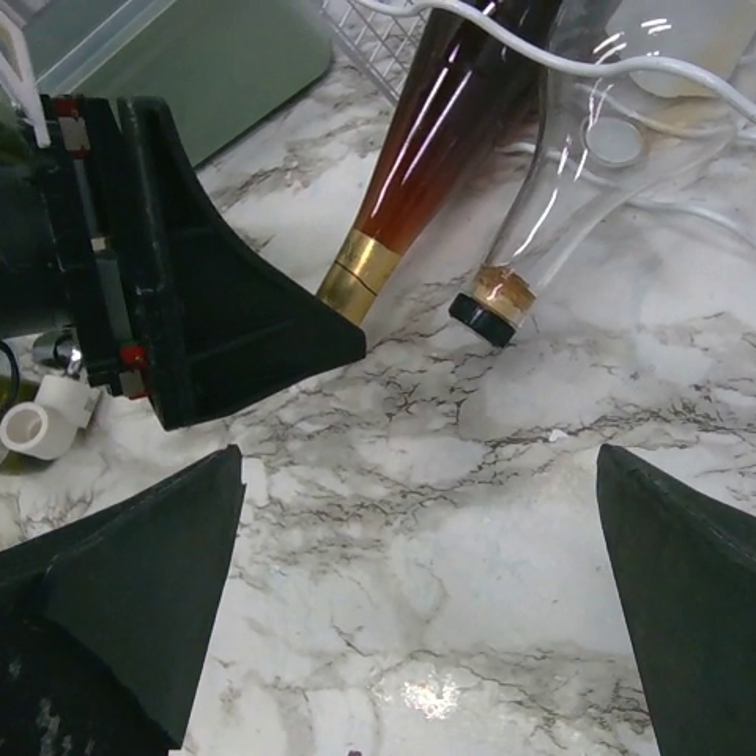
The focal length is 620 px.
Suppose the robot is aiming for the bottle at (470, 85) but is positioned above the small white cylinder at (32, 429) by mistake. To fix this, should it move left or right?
right
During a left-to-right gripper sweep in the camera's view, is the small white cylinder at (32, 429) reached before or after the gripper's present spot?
before
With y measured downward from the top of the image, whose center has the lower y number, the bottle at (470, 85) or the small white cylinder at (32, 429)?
the bottle
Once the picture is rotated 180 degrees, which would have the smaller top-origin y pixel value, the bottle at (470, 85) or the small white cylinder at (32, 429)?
the small white cylinder
